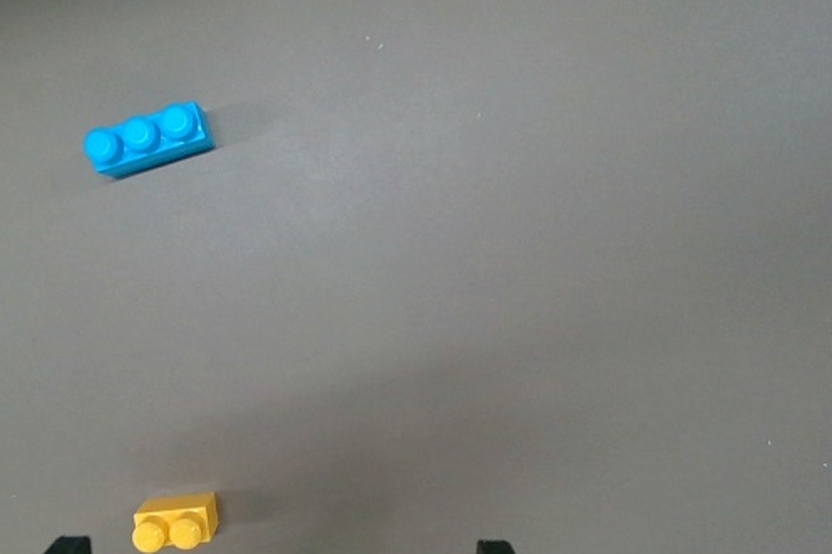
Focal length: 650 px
Of the small orange-yellow plastic block at <183, 523> and the blue three-stud brick at <149, 141>, the object with the longer maximum extent is the blue three-stud brick.
The blue three-stud brick at <149, 141> has a width of 43 mm.
A grasp on the small orange-yellow plastic block at <183, 523> requires a jaw opening of about 44 mm.
The photo places the small orange-yellow plastic block at <183, 523> at a depth of 530 mm.
From the small orange-yellow plastic block at <183, 523> to the blue three-stud brick at <149, 141> it is 311 mm.
The depth at the blue three-stud brick at <149, 141> is 518 mm.
